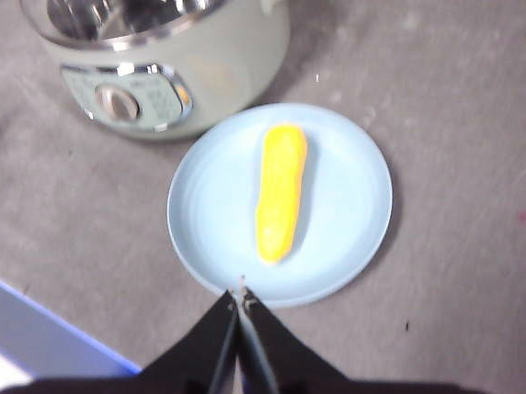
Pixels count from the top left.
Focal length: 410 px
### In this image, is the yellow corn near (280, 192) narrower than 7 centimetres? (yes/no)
Yes.

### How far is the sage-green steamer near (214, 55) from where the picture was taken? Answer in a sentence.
The depth of the sage-green steamer near (214, 55) is 35.6 centimetres.

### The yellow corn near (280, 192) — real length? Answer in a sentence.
The length of the yellow corn near (280, 192) is about 13.1 centimetres.

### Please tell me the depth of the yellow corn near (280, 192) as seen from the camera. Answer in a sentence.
Along the camera's viewing axis, the yellow corn near (280, 192) is 35.8 centimetres out.

